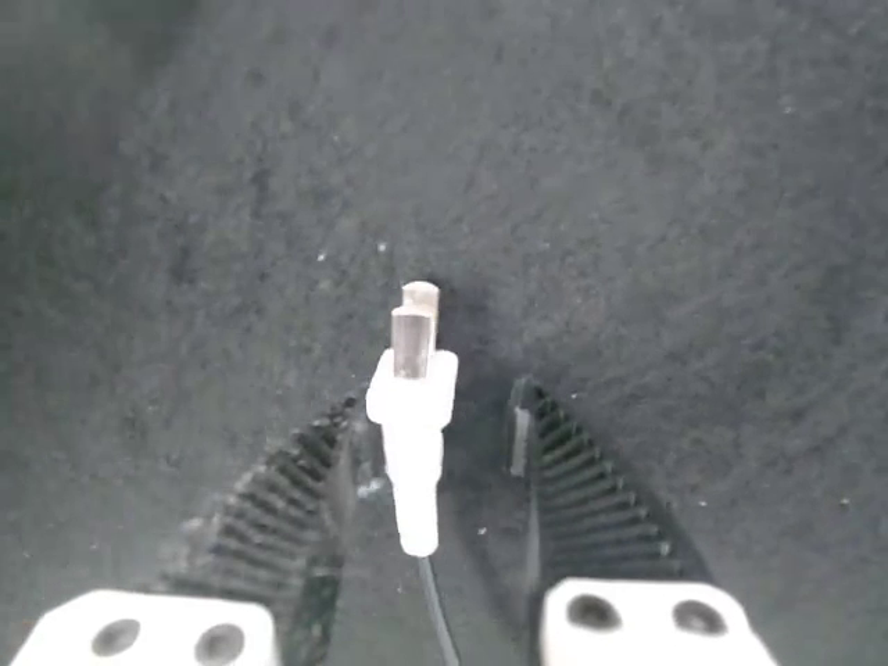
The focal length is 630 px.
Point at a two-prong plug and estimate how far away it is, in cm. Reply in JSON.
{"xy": [412, 387], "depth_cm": 10.7}
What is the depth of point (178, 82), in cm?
10.3
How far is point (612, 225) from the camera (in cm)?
11.2
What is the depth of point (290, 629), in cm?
7.7
